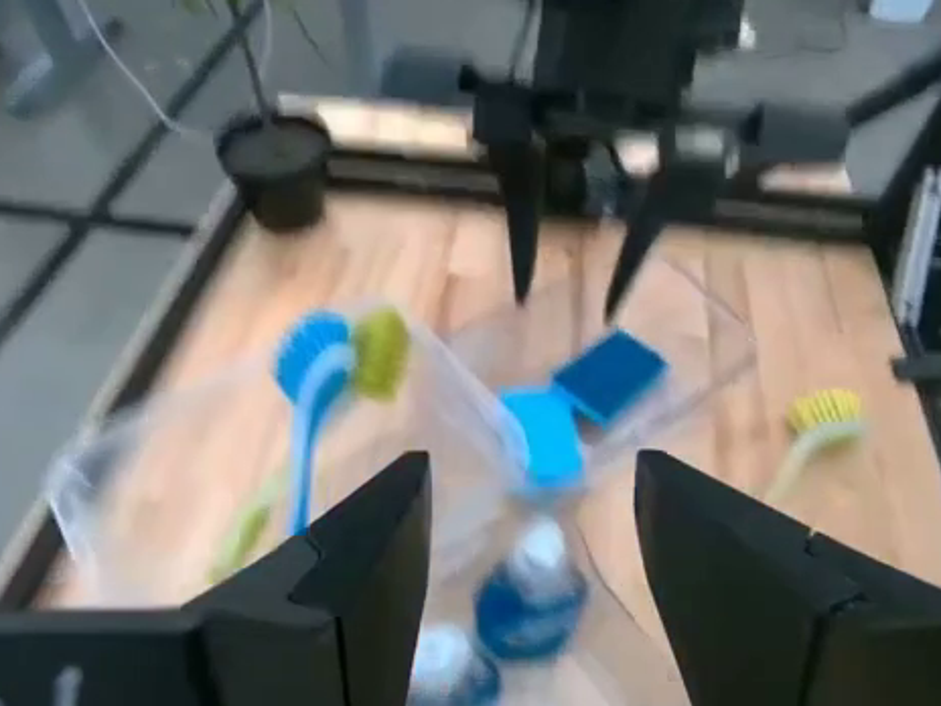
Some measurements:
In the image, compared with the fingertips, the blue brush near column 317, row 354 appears higher.
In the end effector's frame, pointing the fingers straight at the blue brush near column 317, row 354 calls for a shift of 11.8cm left and 8.3cm down.
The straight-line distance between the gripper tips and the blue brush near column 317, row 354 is 35.0cm.
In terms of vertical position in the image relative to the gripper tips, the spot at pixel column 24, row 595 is further down.
